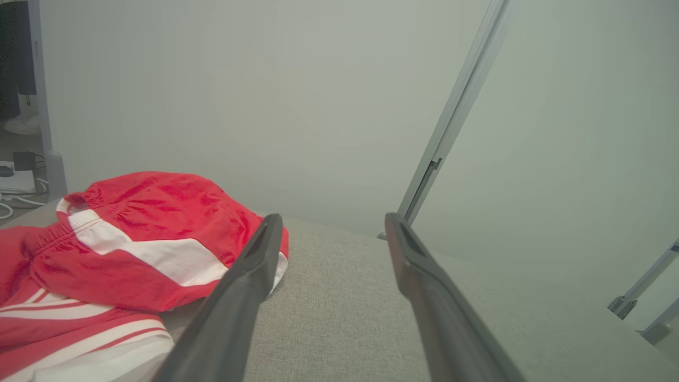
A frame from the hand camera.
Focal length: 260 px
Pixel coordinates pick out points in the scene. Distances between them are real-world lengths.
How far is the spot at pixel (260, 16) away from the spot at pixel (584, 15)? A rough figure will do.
Around 76 centimetres
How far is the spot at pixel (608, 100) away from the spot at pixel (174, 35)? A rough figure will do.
Around 111 centimetres
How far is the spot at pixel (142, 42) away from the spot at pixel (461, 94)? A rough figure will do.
Around 77 centimetres
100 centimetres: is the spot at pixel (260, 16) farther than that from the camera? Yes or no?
No
